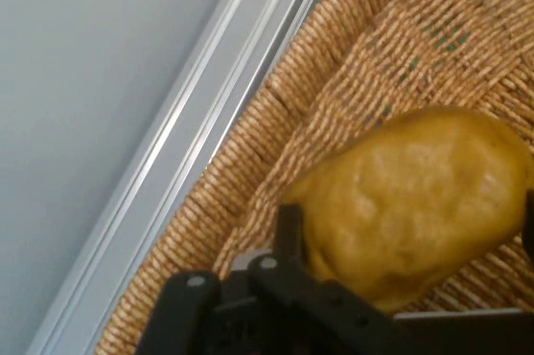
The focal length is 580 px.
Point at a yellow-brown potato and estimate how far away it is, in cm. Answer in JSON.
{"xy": [425, 194], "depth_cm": 16.5}
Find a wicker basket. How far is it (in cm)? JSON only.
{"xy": [475, 5], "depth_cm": 23.4}
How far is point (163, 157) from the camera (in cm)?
41.5
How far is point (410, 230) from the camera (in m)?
0.162
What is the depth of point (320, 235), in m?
0.167
